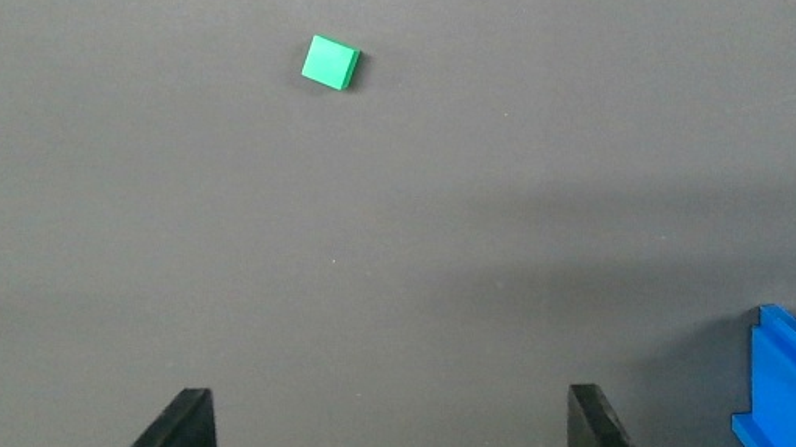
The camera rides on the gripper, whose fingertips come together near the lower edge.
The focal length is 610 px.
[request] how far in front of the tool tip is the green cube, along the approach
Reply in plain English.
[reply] The axial distance from the jaws to the green cube is 350 mm.
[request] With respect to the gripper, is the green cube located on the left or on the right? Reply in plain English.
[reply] To reach the green cube, the hand has to go left.
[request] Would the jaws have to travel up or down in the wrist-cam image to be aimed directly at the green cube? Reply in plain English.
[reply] In this camera frame, the fingers aim at the green cube once they move up.
